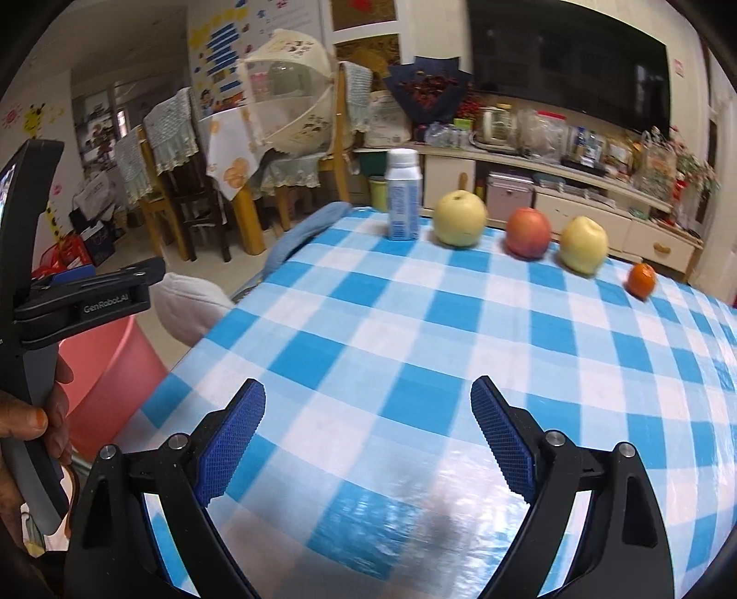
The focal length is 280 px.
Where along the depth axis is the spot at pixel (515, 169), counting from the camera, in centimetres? 112.8
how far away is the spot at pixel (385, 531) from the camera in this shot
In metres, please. 0.136
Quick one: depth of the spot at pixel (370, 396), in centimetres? 22.0
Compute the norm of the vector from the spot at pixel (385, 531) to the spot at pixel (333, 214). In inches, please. 19.4
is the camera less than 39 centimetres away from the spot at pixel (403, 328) Yes.
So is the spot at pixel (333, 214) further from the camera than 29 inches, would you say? No.
